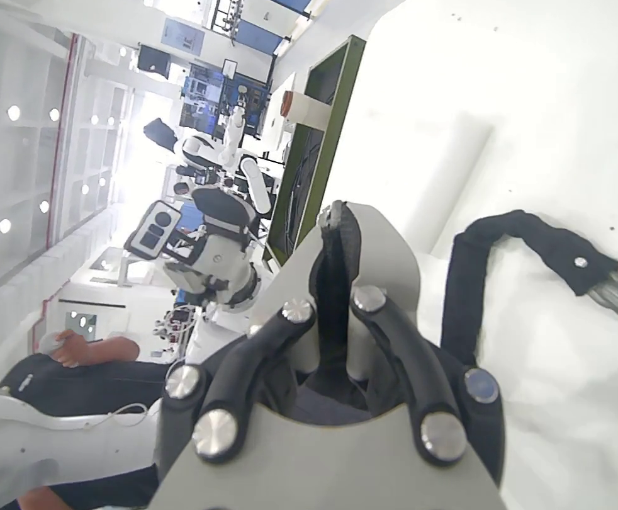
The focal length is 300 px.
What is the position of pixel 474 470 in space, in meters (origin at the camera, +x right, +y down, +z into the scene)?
(0.030, 0.039, 0.053)

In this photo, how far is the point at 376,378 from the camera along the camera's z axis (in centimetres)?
8.6

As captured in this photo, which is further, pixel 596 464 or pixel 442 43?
pixel 442 43

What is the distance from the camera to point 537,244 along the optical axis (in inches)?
8.52

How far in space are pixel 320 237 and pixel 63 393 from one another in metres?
1.075

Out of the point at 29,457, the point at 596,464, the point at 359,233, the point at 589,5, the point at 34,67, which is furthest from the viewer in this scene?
the point at 34,67

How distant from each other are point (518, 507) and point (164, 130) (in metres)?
2.554

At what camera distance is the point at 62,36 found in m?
4.702

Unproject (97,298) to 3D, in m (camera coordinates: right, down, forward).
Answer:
(-3.904, 0.811, 5.820)

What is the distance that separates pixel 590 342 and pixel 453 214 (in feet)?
0.560

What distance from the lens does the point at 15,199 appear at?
4.654m

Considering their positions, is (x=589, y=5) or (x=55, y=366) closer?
(x=589, y=5)

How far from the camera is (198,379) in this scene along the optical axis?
0.076 m

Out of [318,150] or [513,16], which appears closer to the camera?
[513,16]

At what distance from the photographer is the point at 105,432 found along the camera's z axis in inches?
18.43

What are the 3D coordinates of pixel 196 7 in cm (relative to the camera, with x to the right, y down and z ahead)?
(-182.6, -394.3, 453.5)

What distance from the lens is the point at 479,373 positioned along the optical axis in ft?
0.227

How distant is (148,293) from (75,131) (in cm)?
319.0

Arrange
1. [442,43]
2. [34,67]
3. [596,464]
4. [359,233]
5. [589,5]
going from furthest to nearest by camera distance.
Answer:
[34,67] → [442,43] → [589,5] → [596,464] → [359,233]

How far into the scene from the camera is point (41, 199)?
17.121 feet

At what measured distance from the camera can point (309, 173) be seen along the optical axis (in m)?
0.935

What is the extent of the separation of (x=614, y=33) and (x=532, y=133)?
0.092m

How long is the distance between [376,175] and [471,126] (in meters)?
0.188
